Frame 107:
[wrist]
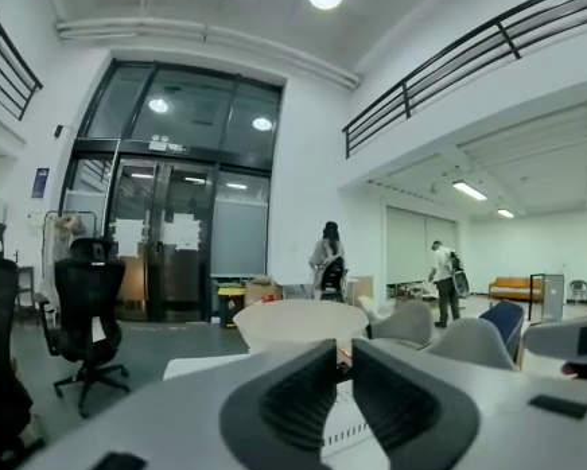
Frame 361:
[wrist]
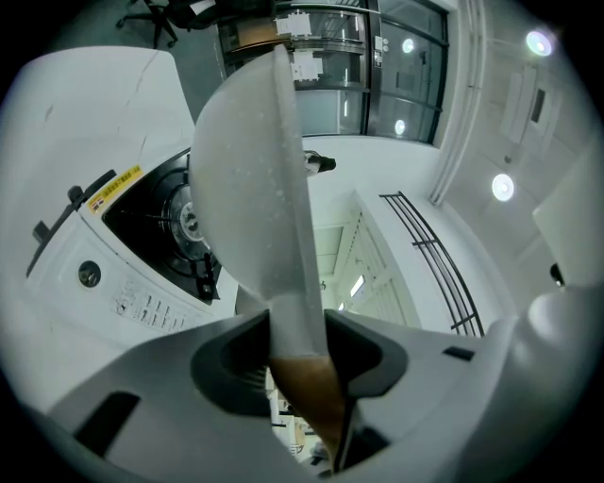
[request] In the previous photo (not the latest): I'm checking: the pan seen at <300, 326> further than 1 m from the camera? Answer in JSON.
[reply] {"value": false}
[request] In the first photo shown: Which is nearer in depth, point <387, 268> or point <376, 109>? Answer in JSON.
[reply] {"value": "point <376, 109>"}
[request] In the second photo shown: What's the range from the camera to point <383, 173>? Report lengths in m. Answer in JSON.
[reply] {"value_m": 2.70}
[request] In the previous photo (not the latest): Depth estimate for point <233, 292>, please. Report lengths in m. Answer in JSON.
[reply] {"value_m": 2.84}
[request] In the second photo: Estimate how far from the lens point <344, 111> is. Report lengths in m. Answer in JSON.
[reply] {"value_m": 2.04}
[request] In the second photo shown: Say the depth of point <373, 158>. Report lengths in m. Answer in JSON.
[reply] {"value_m": 2.48}
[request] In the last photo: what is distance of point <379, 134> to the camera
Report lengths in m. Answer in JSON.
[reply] {"value_m": 2.33}
